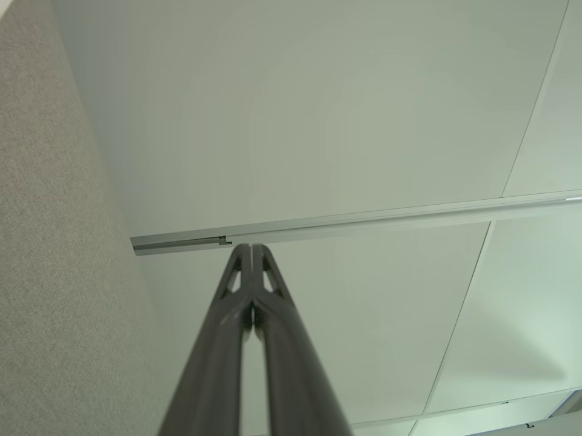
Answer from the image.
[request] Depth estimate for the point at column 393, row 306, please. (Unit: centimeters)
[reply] 102.4 centimetres
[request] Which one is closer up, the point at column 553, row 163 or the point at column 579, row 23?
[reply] the point at column 579, row 23
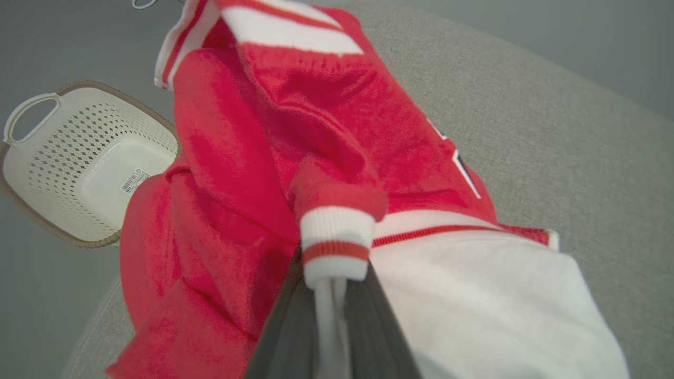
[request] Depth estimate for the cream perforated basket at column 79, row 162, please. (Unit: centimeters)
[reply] 54.9 centimetres
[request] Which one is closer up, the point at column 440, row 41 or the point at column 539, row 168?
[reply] the point at column 539, row 168
